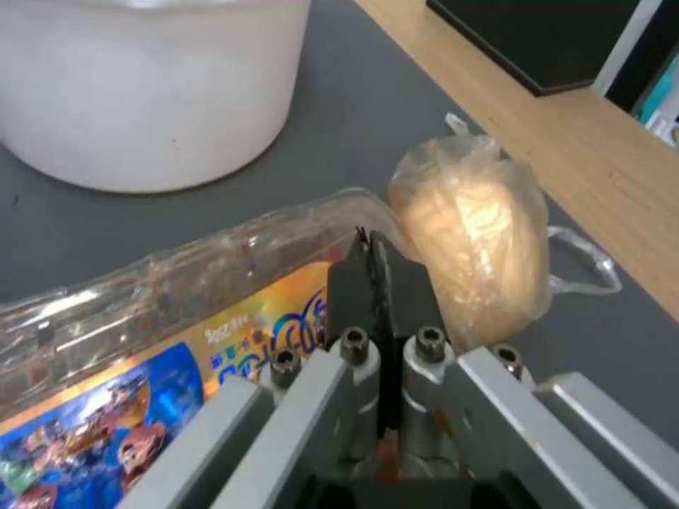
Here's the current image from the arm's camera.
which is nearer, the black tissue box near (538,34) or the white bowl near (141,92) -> The white bowl
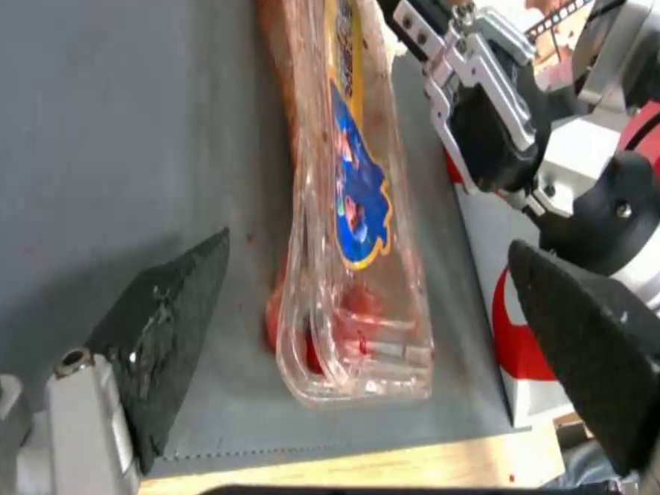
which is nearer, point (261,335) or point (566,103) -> Point (261,335)
